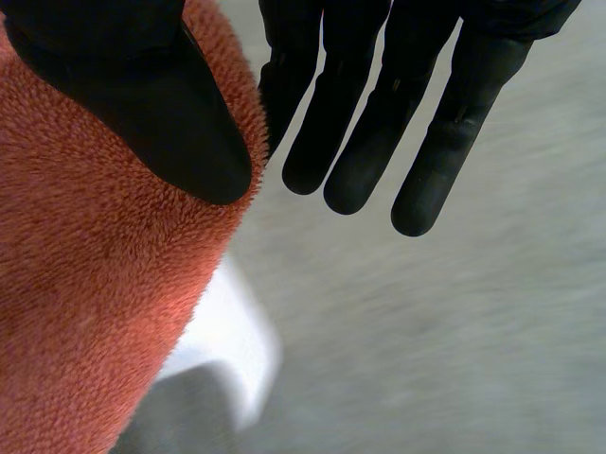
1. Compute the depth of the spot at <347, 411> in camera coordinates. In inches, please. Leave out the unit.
28.5
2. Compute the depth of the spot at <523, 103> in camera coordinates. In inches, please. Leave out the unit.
20.7
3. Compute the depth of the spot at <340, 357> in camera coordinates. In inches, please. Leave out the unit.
27.4
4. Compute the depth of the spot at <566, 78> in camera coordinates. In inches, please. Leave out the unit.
20.0
